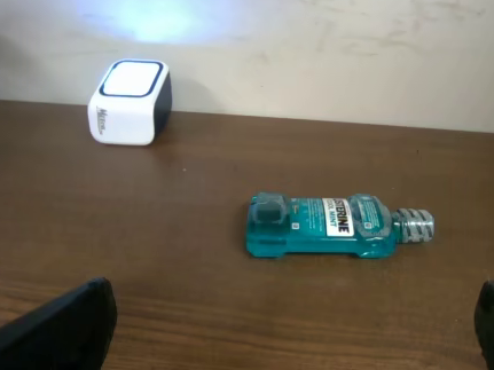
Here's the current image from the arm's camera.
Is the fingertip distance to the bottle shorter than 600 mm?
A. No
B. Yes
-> B
